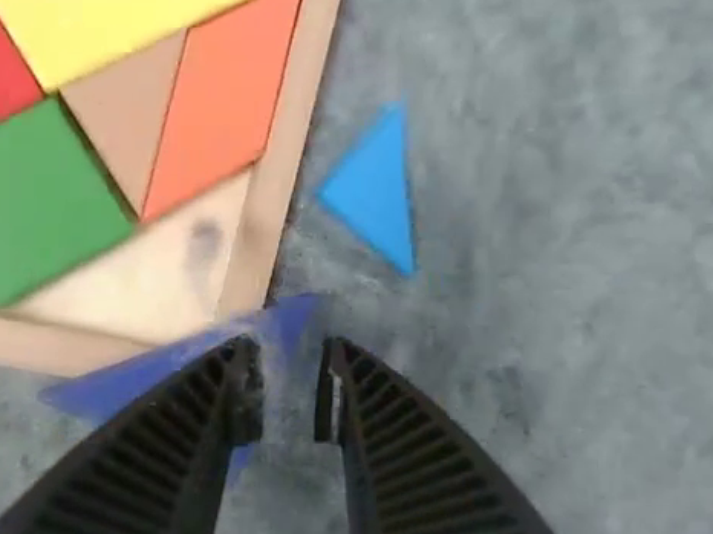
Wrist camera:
In this photo, of pixel (x=222, y=254) and pixel (x=371, y=389), the one closer to the camera is pixel (x=371, y=389).
The range from the camera to pixel (x=706, y=45) is 23.8 centimetres.
The scene depth at pixel (x=426, y=441) is 10.7 centimetres.
The 3D distance between pixel (x=706, y=45) and pixel (x=244, y=406) comes to 20.6 centimetres.
Looking at pixel (x=78, y=328) and pixel (x=173, y=517), the camera sits closer to pixel (x=173, y=517).
The distance between the camera and pixel (x=244, y=406) comes out to 12.0 centimetres.
As the crow flies, pixel (x=173, y=517) to pixel (x=78, y=328) is 8.4 centimetres.
The distance of pixel (x=371, y=389) from pixel (x=222, y=254) is about 6.7 centimetres.
